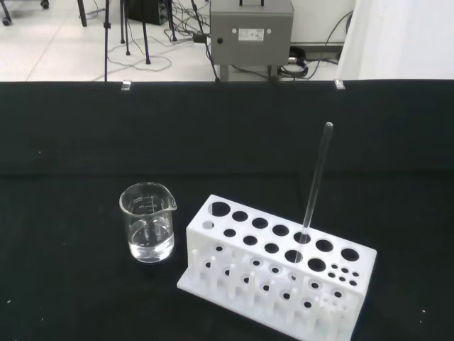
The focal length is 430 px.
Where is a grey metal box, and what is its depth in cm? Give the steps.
Pixel: (252, 32)
Edges: (211, 33), (290, 33)
Size in the image = 290 - 211 = 79 px
True size ~ 43.1 cm
Distance = focal length * true size / size in the image = 430 * 43.1 / 79 = 234.6 cm
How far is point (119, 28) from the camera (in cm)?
310.0
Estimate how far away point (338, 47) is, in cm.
273.0
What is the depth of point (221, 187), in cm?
74.8
